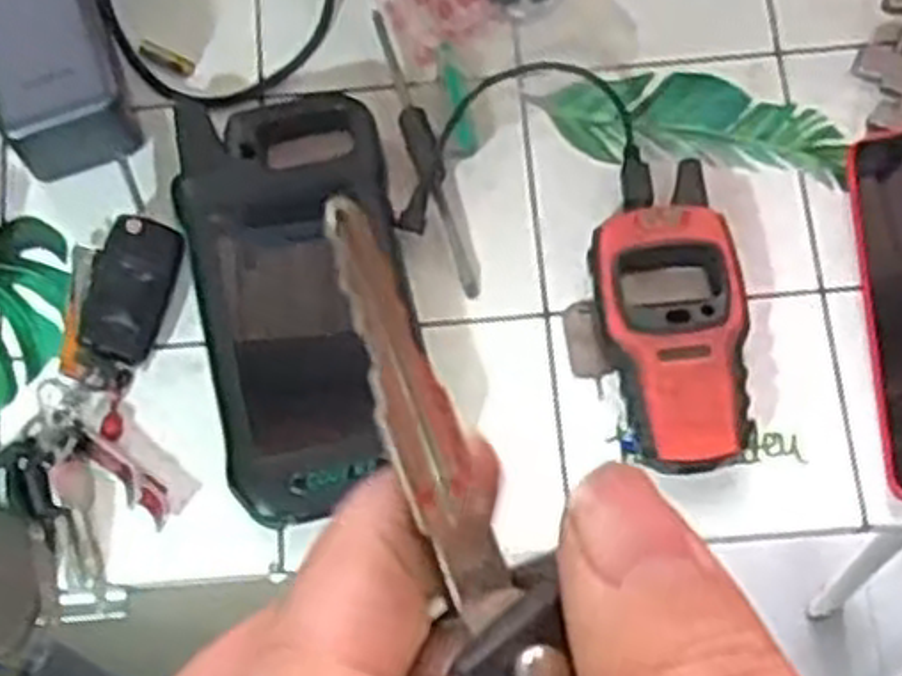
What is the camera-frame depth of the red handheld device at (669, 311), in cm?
49.6
